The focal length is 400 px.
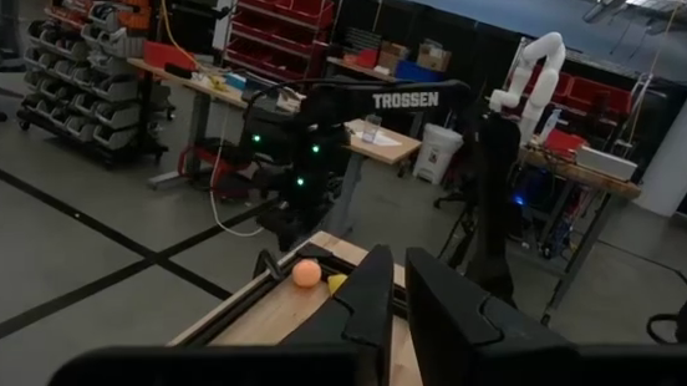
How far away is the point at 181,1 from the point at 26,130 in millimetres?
1535

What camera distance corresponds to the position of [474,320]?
65 millimetres

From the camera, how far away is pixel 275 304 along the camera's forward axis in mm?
692

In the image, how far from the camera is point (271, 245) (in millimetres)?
2501

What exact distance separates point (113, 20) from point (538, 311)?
10.726 ft

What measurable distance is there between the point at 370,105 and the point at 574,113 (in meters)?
3.325

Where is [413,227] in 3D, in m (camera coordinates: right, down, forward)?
(0.582, 0.282, 3.290)

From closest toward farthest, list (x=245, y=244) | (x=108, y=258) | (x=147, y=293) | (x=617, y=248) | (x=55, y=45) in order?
1. (x=147, y=293)
2. (x=108, y=258)
3. (x=245, y=244)
4. (x=55, y=45)
5. (x=617, y=248)

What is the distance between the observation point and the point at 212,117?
3.634m

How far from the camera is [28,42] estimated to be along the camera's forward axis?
2985 millimetres

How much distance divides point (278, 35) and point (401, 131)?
175.5cm

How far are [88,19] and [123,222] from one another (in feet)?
4.715

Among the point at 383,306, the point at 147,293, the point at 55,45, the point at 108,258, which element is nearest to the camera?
the point at 383,306

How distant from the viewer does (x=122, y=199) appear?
2.534 metres

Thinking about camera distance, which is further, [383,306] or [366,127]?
[366,127]

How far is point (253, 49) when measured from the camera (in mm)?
4718

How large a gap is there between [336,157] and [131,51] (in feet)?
8.400

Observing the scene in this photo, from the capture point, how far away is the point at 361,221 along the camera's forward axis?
10.293ft

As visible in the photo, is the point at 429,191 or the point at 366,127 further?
the point at 429,191

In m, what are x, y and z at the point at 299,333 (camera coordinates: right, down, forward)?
(-0.007, 0.022, 0.063)

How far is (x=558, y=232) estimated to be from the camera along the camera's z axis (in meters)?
3.120

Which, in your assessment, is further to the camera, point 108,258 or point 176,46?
point 176,46

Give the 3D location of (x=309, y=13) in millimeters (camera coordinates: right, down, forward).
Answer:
(-366, -1955, 4429)
